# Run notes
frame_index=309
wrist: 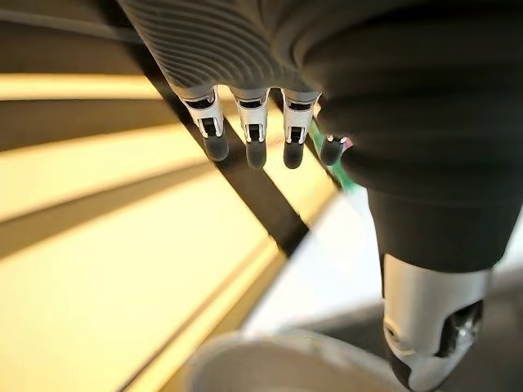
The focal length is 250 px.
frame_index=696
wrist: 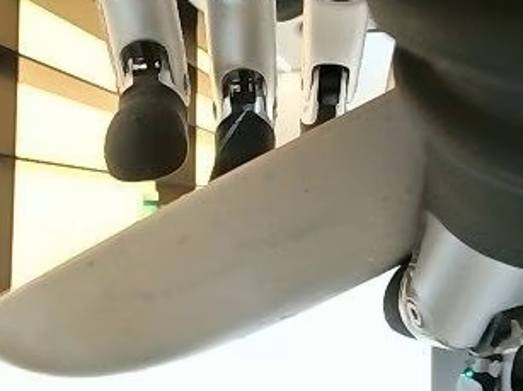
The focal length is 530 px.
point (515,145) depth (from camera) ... 68mm.
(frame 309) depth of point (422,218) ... 61mm.
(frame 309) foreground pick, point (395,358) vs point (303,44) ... Point (303,44).
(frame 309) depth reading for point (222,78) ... 87mm.
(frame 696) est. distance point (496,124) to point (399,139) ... 39mm.
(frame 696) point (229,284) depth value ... 105mm.
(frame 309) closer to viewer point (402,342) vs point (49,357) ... Point (402,342).
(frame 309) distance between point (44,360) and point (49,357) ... 6mm.
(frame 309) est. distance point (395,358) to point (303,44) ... 94mm.
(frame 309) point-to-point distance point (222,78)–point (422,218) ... 75mm.
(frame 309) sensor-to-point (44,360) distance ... 338mm.
